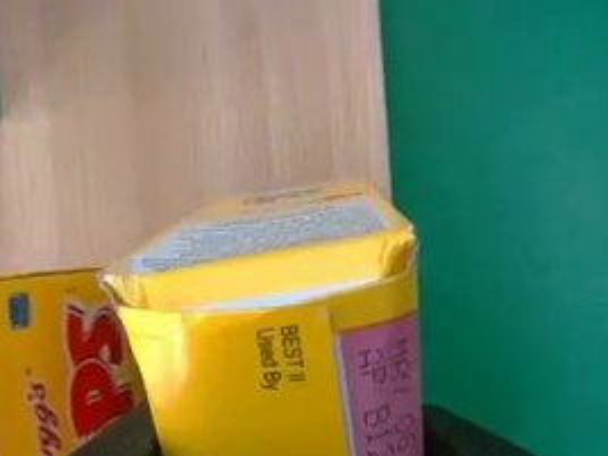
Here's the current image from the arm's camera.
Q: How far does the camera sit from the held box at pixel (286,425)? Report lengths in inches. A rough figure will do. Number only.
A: 3
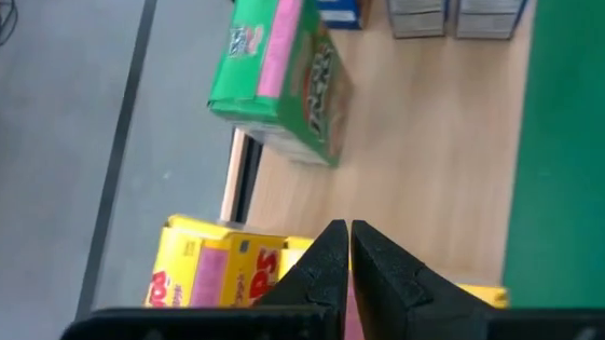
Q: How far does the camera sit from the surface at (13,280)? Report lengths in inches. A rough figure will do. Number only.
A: 63
